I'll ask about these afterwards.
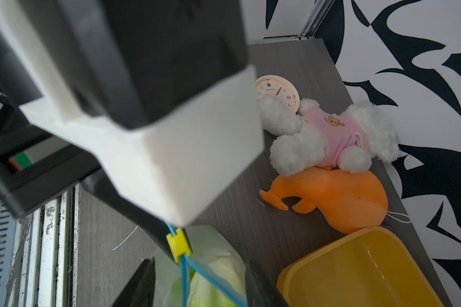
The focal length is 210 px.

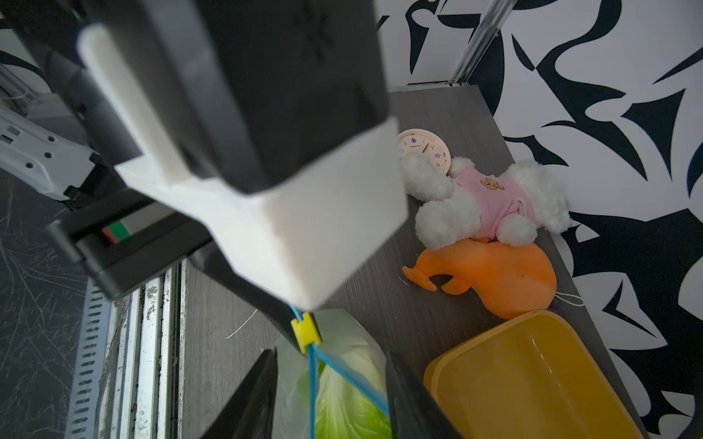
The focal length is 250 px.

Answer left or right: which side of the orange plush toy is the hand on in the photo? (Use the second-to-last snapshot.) left
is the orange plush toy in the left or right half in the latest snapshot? right
